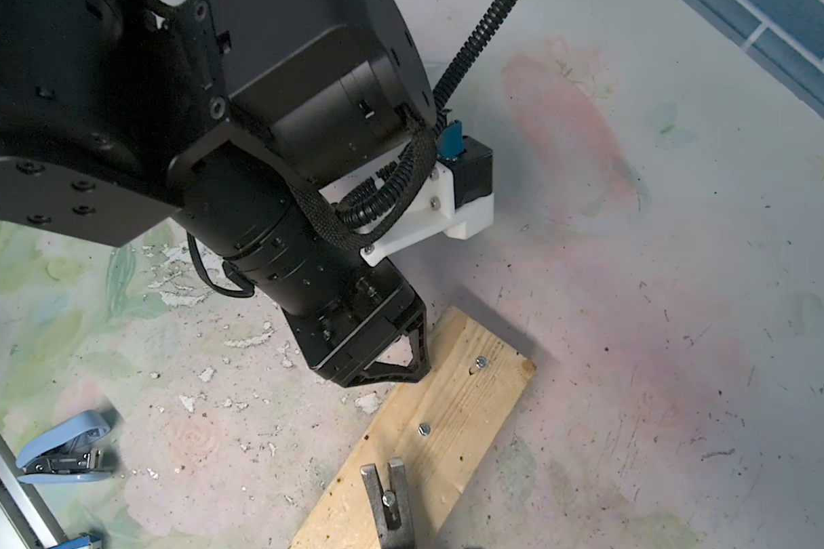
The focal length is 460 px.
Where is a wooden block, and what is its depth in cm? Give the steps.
Location: (466, 398)
Edge pixels: (363, 435), (458, 498)
Span in pixels = √((458 − 363)² + (498 − 435)²) = 114 px
True span ≈ 7.7 cm
Depth = focal length × true span / span in pixels = 460 × 7.7 / 114 = 31.1 cm
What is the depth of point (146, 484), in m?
0.352
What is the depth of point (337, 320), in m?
0.251
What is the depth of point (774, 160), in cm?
42.0
